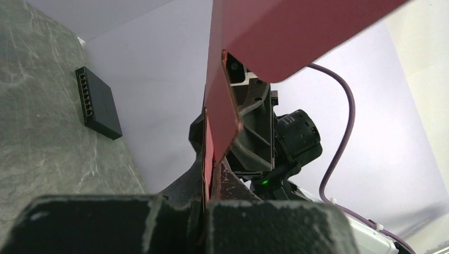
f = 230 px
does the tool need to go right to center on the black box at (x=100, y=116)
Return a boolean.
False
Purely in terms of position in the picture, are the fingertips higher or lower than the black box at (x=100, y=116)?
Lower.
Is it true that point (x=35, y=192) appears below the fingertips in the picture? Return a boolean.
True.
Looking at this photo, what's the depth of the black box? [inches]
About 19.7 inches.
